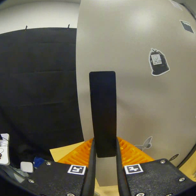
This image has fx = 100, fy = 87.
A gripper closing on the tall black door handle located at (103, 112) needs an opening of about 0.029 m.
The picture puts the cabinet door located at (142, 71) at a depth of 0.158 m.
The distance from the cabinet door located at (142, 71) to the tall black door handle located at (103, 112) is 0.099 m.
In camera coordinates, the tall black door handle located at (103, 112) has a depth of 0.117 m.
